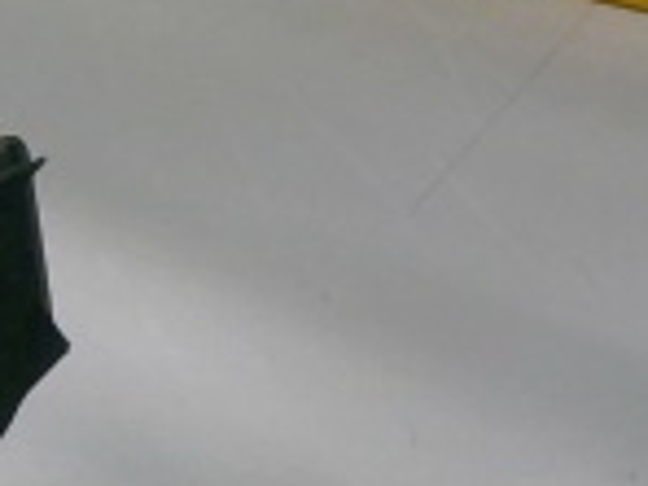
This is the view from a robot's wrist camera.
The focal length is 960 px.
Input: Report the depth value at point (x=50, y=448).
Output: That's 17.3 centimeters.
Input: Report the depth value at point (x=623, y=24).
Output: That's 25.8 centimeters.
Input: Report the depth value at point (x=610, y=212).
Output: That's 20.4 centimeters.
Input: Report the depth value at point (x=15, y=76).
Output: That's 26.5 centimeters.
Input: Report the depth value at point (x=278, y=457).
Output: That's 16.8 centimeters.
